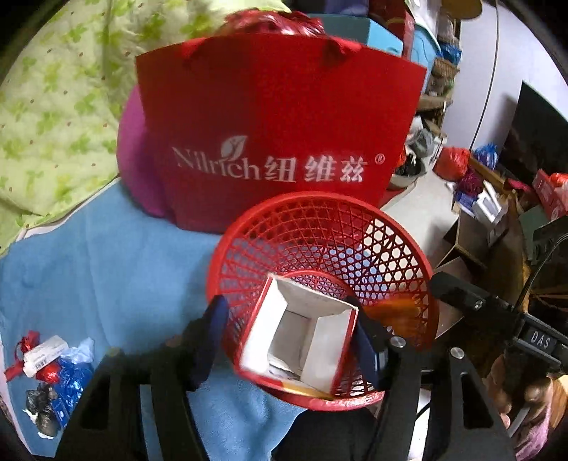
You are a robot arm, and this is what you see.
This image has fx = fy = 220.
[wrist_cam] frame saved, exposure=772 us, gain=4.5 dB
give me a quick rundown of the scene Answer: A black gripper is reaching over a blue cloth surface toward a red plastic basket with an open white box in it. A big red Nutrich bag stands behind the basket, and small wrapped items lie at the lower left. The right side is cluttered with boxes and other stuff.
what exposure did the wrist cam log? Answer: 772 us
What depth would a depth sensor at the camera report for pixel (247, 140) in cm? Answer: about 19.7 centimeters
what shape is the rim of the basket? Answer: The rim is round.
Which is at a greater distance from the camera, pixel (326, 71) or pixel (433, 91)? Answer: pixel (433, 91)
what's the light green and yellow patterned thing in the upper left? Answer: It's a piece of patterned fabric that looks like a curtain.
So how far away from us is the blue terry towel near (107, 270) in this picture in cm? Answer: about 32.2 centimeters
